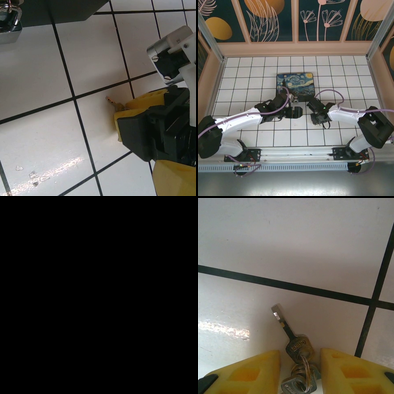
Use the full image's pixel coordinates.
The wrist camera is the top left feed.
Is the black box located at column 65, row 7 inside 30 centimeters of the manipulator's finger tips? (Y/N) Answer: Y.
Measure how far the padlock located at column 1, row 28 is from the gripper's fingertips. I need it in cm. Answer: 12.5 centimeters.
